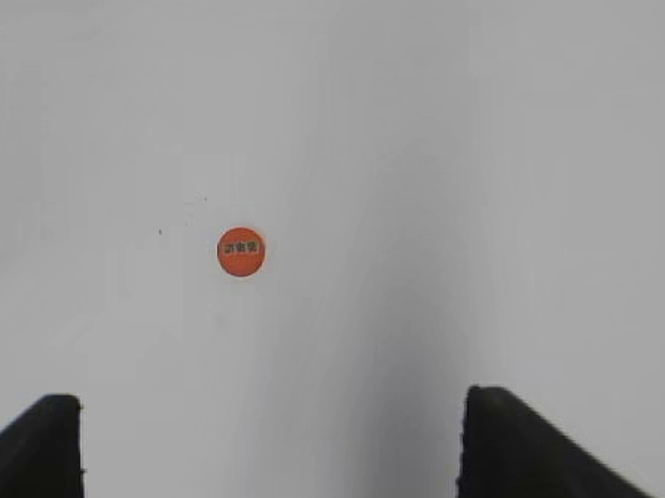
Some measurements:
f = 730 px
Input: how far ahead along the gripper direction is the orange label
1. 58.6 cm
2. 33.1 cm
Output: 2.
Input: Is the orange label within 4.8 cm of the gripper's line of approach?
1. No
2. Yes
Output: 1.
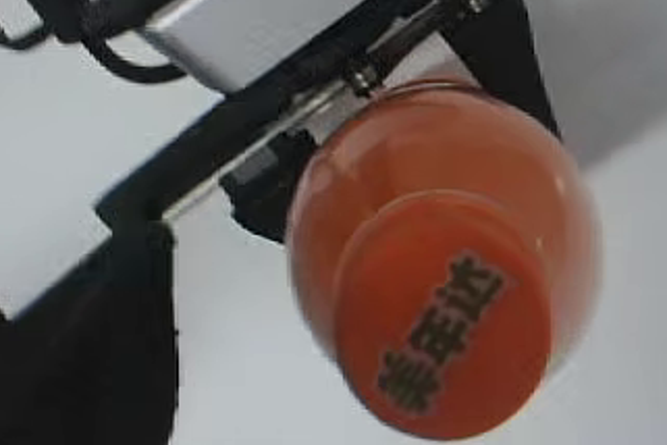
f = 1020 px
Input: how far ahead along the gripper direction is the orange cap
1. 1.3 cm
2. 4.7 cm
3. 2.5 cm
Output: 1.
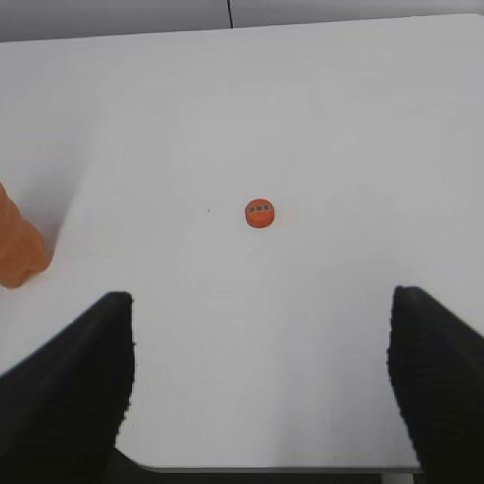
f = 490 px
Input: how far ahead along the gripper direction is the bottle
1. 16.6 cm
2. 28.9 cm
Output: 2.
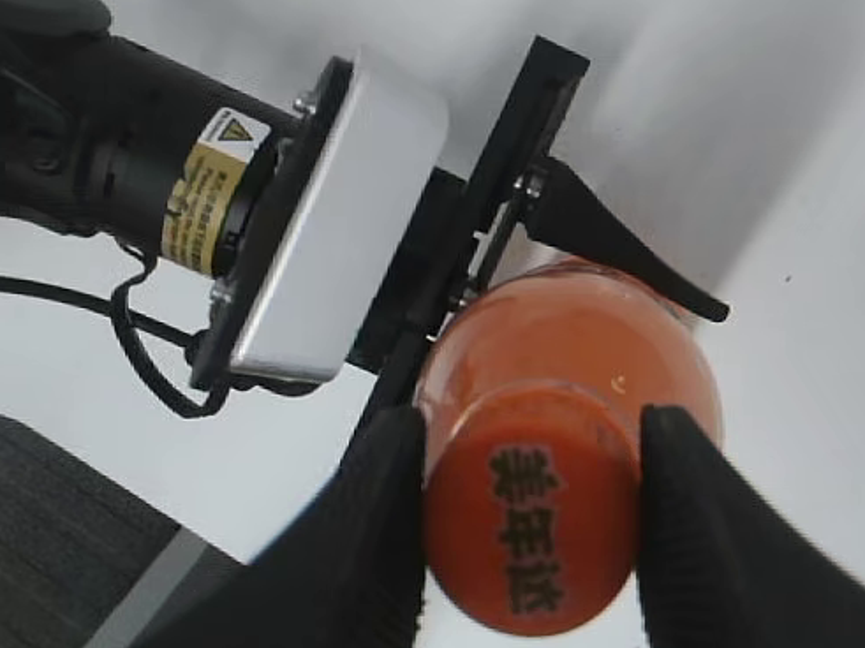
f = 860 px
Input: how far ahead along the gripper direction is the label at (226, 148)
1. 14.4 cm
2. 8.3 cm
Output: 1.
